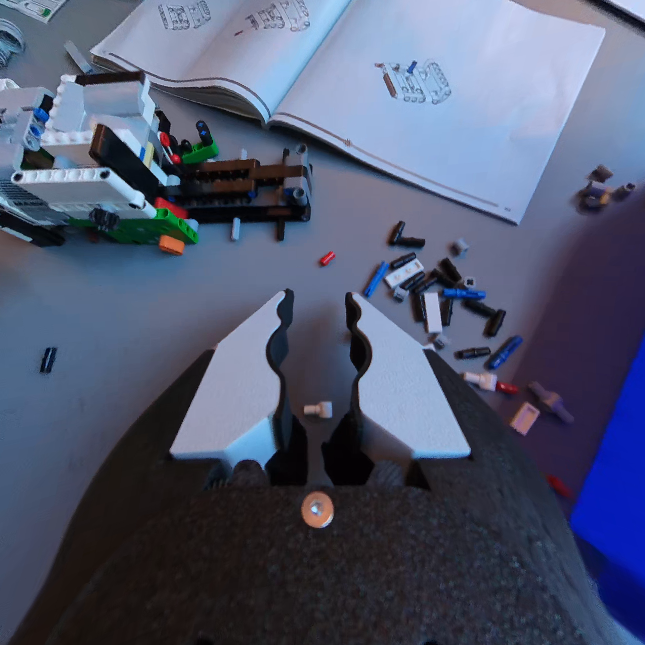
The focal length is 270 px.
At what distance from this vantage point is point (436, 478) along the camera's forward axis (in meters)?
0.058

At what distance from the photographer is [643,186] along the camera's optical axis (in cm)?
17.1

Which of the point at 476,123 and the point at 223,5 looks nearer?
the point at 476,123

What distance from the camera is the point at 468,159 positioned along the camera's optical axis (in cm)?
18.5

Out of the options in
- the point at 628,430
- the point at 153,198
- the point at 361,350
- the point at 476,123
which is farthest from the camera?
the point at 476,123

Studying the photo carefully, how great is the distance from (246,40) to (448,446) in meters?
0.293

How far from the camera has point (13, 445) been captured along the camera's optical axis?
170 millimetres

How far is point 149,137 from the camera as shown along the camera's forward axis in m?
0.157

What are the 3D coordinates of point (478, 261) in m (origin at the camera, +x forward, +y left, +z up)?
(0.170, -0.098, 0.038)

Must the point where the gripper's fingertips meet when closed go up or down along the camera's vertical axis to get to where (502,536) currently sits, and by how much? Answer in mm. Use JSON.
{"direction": "down", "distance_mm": 54}

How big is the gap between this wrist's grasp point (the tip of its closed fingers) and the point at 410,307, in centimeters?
5.8

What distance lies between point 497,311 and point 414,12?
240 mm

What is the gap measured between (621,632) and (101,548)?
0.216 m

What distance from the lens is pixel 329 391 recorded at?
161mm

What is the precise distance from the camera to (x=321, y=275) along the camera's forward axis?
7.02 inches

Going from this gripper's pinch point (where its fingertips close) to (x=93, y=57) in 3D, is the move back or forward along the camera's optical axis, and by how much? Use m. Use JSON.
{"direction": "forward", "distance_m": 0.085}

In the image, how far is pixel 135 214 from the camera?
15.7 centimetres

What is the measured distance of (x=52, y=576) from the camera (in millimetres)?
45

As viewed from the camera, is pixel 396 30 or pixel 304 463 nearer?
pixel 304 463

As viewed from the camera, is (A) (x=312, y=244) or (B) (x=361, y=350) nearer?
(B) (x=361, y=350)

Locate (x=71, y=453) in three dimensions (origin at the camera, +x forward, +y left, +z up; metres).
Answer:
(0.166, 0.154, -0.080)

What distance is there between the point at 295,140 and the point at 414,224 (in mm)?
112

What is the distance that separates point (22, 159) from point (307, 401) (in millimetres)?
205

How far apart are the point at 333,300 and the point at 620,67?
0.266m

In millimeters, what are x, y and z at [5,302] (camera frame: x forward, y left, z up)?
(195, 229, 14)

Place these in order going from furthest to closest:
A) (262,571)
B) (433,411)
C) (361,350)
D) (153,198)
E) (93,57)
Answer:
(93,57)
(153,198)
(361,350)
(433,411)
(262,571)

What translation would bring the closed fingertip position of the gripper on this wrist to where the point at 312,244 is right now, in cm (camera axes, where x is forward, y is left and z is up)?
(3.2, 0.6, 3.8)
